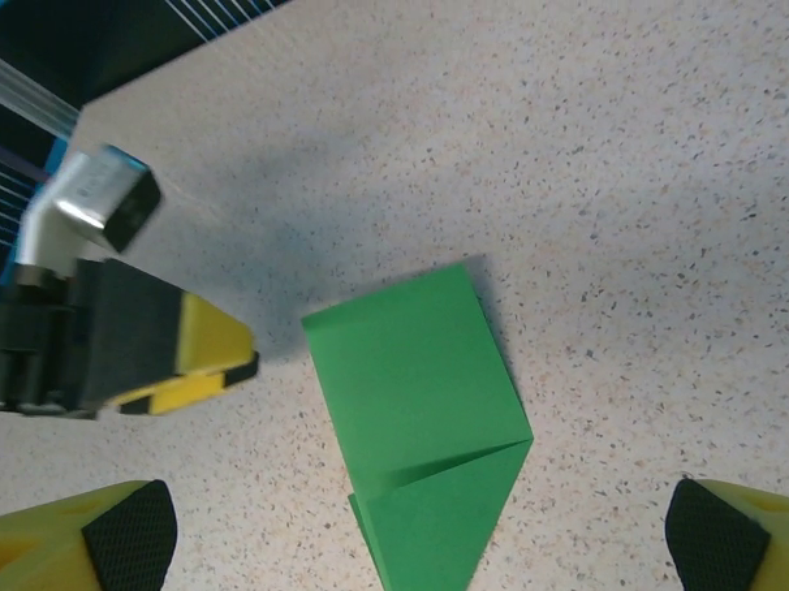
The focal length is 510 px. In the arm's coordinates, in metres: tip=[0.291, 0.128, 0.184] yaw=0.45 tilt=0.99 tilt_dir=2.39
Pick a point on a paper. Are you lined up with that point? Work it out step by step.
Paper: pixel (431, 426)
Where the gripper would land if lowered straight down: (602, 532)
Gap right in the picture ≈ -0.076 m
Gap up in the picture ≈ 0.054 m
Picture right, in the arm's axes = (cos(yaw), sin(yaw)) = (cos(0.45), sin(0.45)) = (0.900, 0.435)
Picture up, in the arm's axes = (-sin(yaw), cos(yaw)) = (-0.435, 0.900)
Move = gap right × picture right + gap up × picture up = -0.076 × (0.900, 0.435) + 0.054 × (-0.435, 0.900) = (-0.092, 0.016) m
Target = tip + move = (0.291, 0.128) + (-0.092, 0.016) = (0.199, 0.144) m
Distance to move = √((-0.092)² + 0.016²) = 0.093 m
Lined up (within 0.02 m)? 0.093 ≥ 0.02, so no
